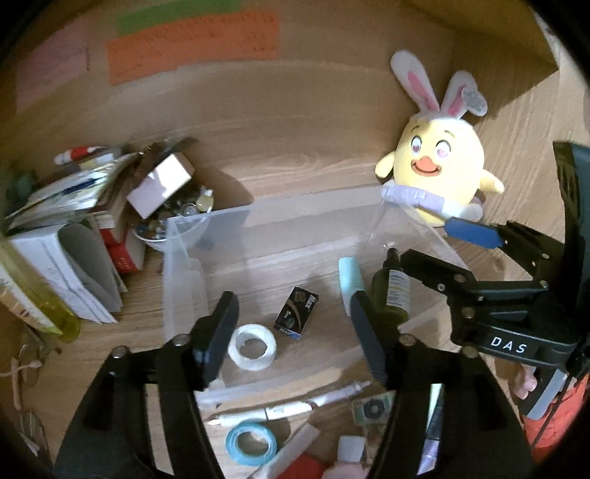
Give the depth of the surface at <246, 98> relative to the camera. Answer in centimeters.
23.6 cm
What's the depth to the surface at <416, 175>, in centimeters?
28.0 cm
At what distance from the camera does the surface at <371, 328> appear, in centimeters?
8.2 cm
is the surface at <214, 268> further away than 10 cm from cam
Yes
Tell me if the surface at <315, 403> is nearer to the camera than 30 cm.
Yes
